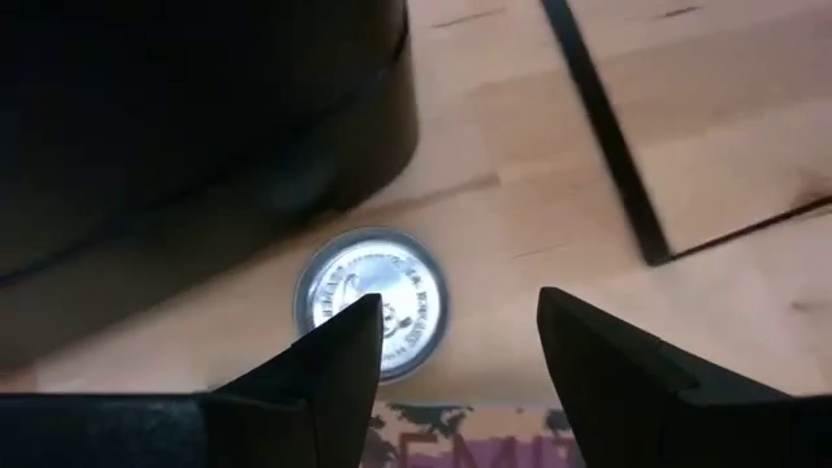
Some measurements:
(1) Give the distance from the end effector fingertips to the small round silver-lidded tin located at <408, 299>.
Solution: Looks like 3.3 centimeters.
